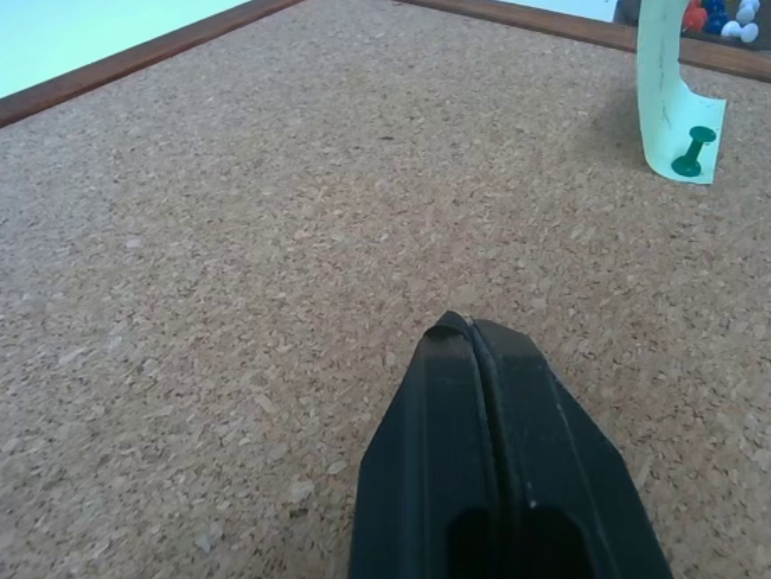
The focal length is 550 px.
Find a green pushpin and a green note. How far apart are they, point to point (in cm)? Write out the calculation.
Green pushpin: pixel (685, 164), depth ≈ 15.2 cm
Green note: pixel (670, 109), depth ≈ 16.2 cm
Difference across the image ≈ 1.9 cm
Depth difference = 16.2 - 15.2 = 1.0 cm
Total distance = sqrt(difference across the image^2 + depth difference^2) = sqrt(1.9^2 + 1.0^2) = 2.1 cm
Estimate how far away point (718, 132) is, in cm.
16.5
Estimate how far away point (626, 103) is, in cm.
18.2
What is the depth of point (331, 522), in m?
0.089
